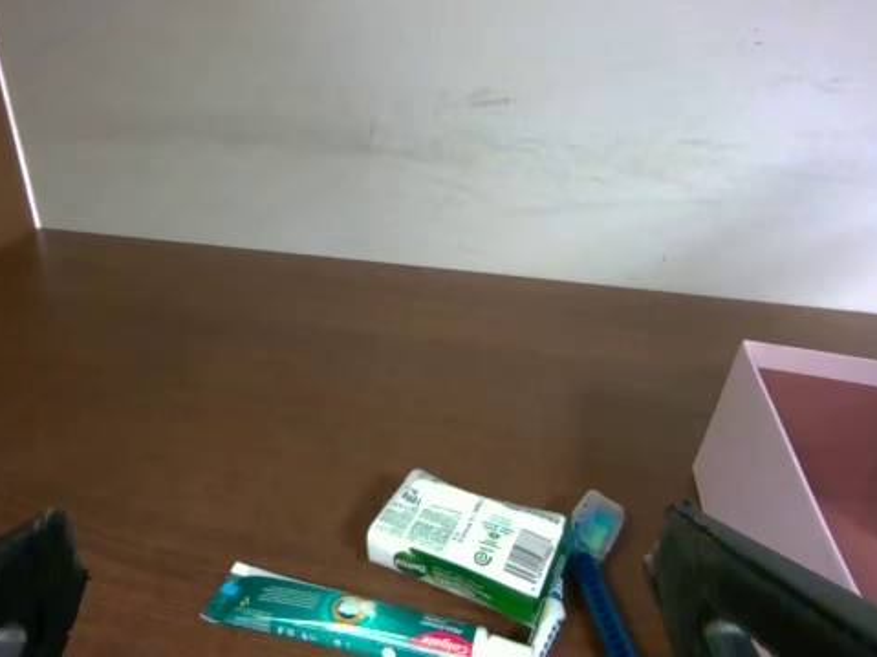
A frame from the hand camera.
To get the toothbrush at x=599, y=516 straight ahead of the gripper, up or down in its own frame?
Down.
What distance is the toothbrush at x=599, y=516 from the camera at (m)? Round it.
0.31 meters.
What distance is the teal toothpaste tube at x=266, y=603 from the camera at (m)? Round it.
0.27 meters.
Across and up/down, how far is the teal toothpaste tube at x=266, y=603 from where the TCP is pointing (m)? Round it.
Left 0.05 meters and down 0.16 meters.
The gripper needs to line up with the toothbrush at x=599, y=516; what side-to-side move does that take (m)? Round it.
Right 0.12 meters.
